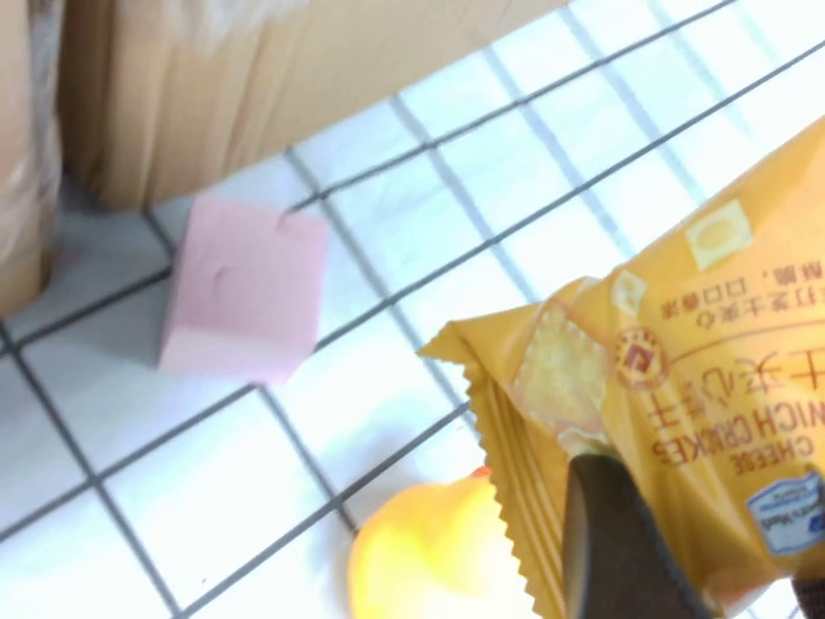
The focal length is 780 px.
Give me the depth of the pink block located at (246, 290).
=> about 19.5 centimetres
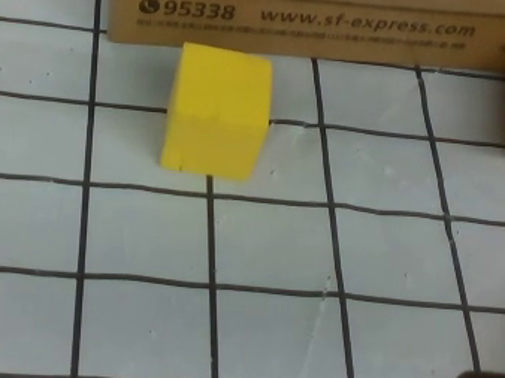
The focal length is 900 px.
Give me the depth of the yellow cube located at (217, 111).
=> about 33.5 centimetres
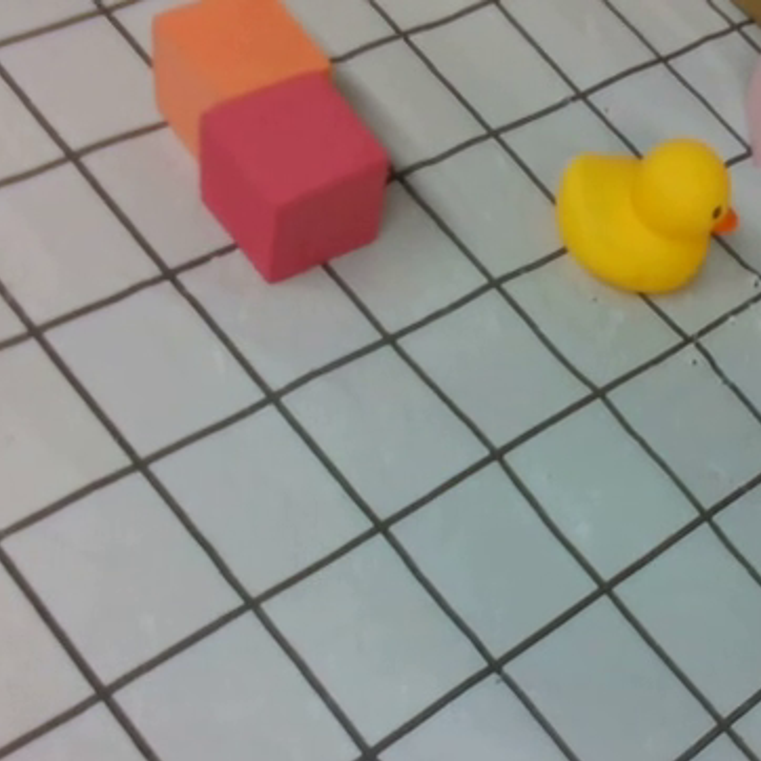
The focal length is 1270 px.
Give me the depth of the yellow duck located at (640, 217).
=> about 37.9 centimetres
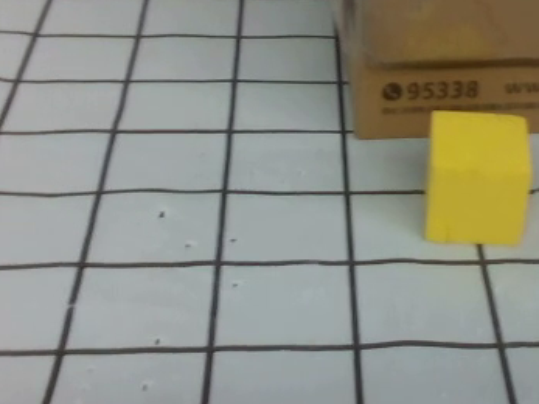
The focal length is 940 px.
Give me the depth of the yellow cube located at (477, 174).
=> about 33.6 centimetres
